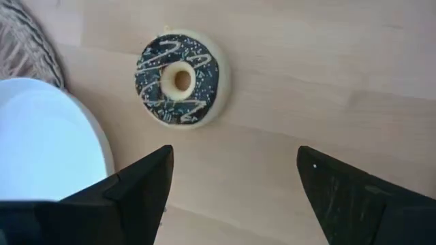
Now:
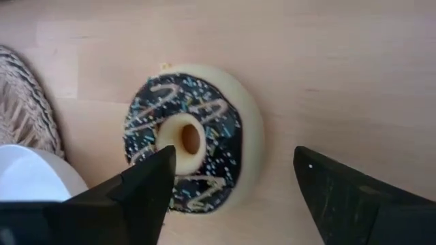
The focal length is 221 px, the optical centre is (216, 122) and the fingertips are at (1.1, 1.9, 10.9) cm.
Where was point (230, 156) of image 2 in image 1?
[210, 88]
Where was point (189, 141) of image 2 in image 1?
[181, 83]
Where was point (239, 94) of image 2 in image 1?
[218, 53]
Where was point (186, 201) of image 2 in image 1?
[180, 115]
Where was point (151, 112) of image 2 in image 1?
[159, 58]
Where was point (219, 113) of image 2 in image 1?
[206, 62]
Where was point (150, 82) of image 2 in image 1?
[160, 38]
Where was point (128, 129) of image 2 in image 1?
[140, 69]
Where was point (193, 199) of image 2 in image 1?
[184, 114]
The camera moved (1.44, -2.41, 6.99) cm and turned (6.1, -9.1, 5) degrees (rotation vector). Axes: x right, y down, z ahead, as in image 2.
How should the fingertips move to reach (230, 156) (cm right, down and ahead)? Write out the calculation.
Same point in image 1: (210, 88)
Lens distortion: small
Corrected for the turn = (210, 88) rotated by (-6.1, 9.1, -5) degrees = (243, 111)
Disparity in y = 111 − 156 = -45 px
Pixels from centre = 111 − 122 = -11 px
Depth = (focal length × move down − pixels from centre × move ahead) / disparity = (221 × (-2.41) − (-11) × 6.99) / (-45) = (-532.61 − (-76.89)) / (-45) = -455.72 / (-45) = 10.1 cm
Right of the camera = (x − centre x) × depth / focal length = (230 − 216) × 10.1 / 221 = 0.6 cm
Down from the camera = (y − centre y) × depth / focal length = (156 − 122) × 10.1 / 221 = 1.6 cm
Offset = (right, down, depth) − fingertips = (0.6, 1.6, 10.1) − (1.1, 1.9, 10.9) = (-0.5, -0.3, -0.8) cm
Between the fingers? yes
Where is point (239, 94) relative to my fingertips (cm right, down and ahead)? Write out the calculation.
Same point in image 1: (218, 53)
Lens distortion: small
Corrected for the turn = (218, 53) rotated by (-6.1, 9.1, -5) degrees = (248, 76)
Disparity in y = 76 − 94 = -18 px
Pixels from centre = 76 − 122 = -46 px
Depth = (focal length × move down − pixels from centre × move ahead) / disparity = (221 × (-2.41) − (-46) × 6.99) / (-18) = (-532.61 − (-321.54)) / (-18) = -211.07 / (-18) = 11.7 cm
Right of the camera = (x − centre x) × depth / focal length = (239 − 216) × 11.7 / 221 = 1.2 cm
Down from the camera = (y − centre y) × depth / focal length = (94 − 122) × 11.7 / 221 = -1.5 cm
Offset = (right, down, depth) − fingertips = (1.2, -1.5, 11.7) − (1.1, 1.9, 10.9) = (0.1, -3.4, 0.8) cm
Between the fingers? no
